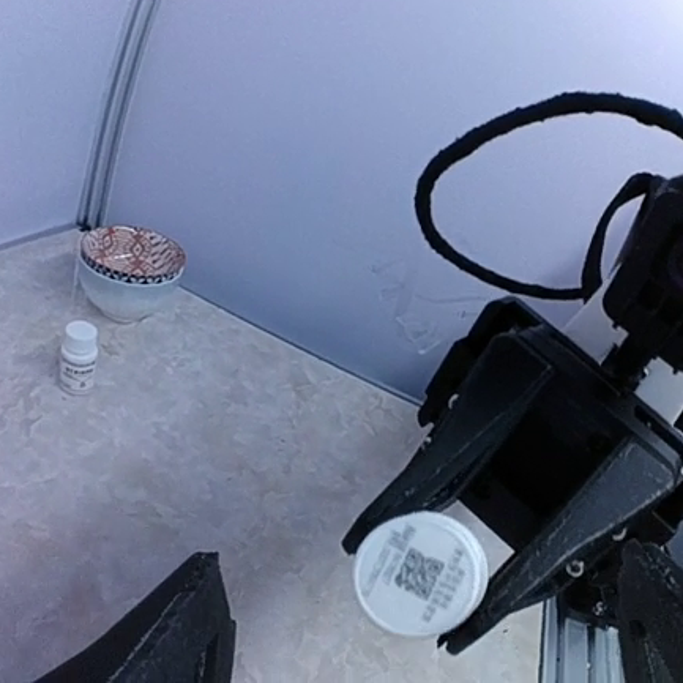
**To start with the leftmost of the two items in the image, which should the arm pick up, the white round cap at (420, 576) or the small white bottle at (79, 350)?**
The small white bottle.

**If the small white bottle at (79, 350) and the white round cap at (420, 576) swapped places, would the small white bottle at (79, 350) end up farther left in the picture?**
No.

**Sweeping your gaze up the frame from its lower edge, which would you notice first, the white round cap at (420, 576) or the small white bottle at (79, 350)?**
The white round cap.

